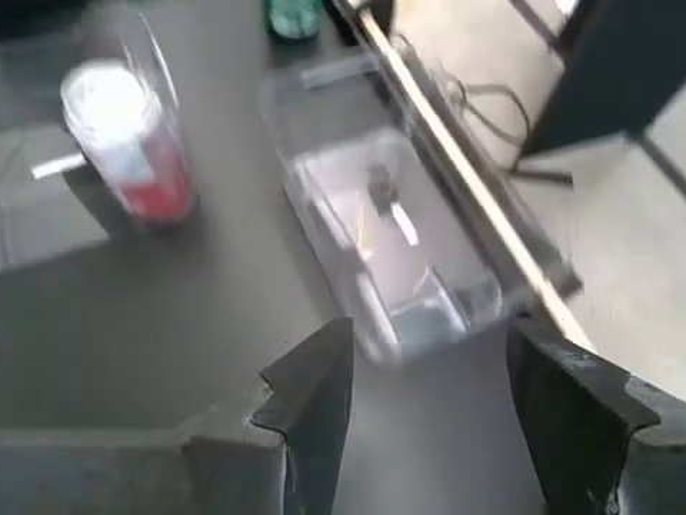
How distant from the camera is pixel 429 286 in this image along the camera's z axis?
43.1 centimetres

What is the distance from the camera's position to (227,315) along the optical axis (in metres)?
0.411

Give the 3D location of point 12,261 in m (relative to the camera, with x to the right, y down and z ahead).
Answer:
(-0.283, 0.003, 0.421)

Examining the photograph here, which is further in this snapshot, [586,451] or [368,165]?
[368,165]

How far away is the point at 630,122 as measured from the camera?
148.5 centimetres

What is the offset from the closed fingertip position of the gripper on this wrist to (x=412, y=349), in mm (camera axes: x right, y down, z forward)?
(41, 61, 293)

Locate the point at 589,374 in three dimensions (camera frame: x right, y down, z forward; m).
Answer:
(0.040, 0.019, 0.072)

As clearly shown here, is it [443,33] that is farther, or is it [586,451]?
[443,33]

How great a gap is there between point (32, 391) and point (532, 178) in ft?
4.935

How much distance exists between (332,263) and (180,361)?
0.502 ft

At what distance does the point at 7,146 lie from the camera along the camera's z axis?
1.553 feet

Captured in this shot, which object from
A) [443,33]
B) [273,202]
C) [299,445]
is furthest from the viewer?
[443,33]

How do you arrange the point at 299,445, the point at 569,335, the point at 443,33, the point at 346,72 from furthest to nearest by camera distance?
the point at 443,33 > the point at 346,72 > the point at 569,335 > the point at 299,445

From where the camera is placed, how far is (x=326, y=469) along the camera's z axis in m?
0.081

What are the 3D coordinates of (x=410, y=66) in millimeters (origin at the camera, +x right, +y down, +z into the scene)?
(82, -228, 549)

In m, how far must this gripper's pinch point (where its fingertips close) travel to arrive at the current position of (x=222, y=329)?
0.324

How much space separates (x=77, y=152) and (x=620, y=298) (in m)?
1.432

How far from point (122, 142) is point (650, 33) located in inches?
51.63

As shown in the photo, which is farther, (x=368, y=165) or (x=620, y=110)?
(x=620, y=110)

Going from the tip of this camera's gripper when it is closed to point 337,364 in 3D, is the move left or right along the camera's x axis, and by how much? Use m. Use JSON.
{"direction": "left", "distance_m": 0.021}

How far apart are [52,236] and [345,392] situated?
42.9 centimetres

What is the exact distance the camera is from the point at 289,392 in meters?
0.070

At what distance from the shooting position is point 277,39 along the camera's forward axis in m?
0.563

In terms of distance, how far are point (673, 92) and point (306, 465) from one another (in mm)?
1779

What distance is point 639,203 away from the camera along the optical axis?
4.941 ft

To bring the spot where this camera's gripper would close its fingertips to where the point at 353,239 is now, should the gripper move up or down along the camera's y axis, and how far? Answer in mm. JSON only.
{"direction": "up", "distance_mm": 36}

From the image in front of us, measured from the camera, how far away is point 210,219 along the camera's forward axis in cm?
45.1
